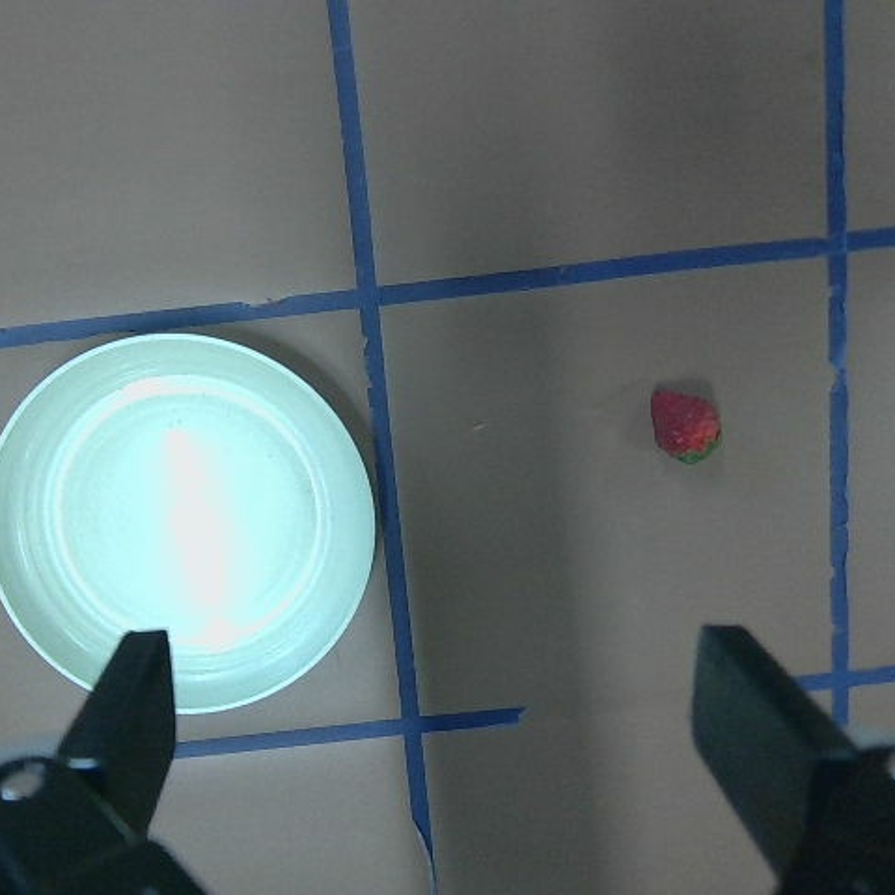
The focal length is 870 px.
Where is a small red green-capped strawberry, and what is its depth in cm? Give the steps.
Position in the image: (687, 433)
Edges: (686, 394), (686, 463)
Apparent size = 463 - 394 = 69 px
True size ~ 3.5 cm
Distance from the camera = focal length * true size / apparent size = 870 * 3.5 / 69 = 44.1 cm
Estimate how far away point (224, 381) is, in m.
0.438
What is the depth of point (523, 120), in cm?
43.0
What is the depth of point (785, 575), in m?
0.473
